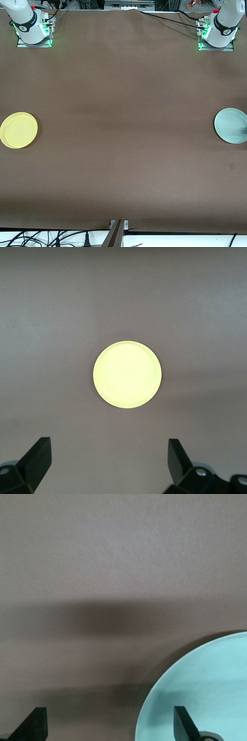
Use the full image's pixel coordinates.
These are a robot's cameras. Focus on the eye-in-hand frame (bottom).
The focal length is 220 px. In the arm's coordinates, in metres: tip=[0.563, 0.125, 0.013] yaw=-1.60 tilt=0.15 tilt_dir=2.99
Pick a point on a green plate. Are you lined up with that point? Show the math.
Green plate: at (234, 695)
Spot straight below the gripper: (112, 694)
Error right in the picture ≈ 0.103 m
Error up in the picture ≈ 0.001 m
Picture right, in the arm's axes = (cos(yaw), sin(yaw)) = (cos(-1.60), sin(-1.60)) = (-0.029, -1.000)
Picture up, in the arm's axes = (-sin(yaw), cos(yaw)) = (1.000, -0.029)
Move = error right × picture right + error up × picture up = 0.103 × (-0.029, -1.000) + 0.001 × (1.000, -0.029) = (-0.002, -0.103) m
New position = tip + move = (0.563, 0.125) + (-0.002, -0.103) = (0.561, 0.022) m
Length of the move = √((-0.002)² + (-0.103)²) = 0.103 m
Lined up (within 0.02 m)? 0.103 ≥ 0.02, so no
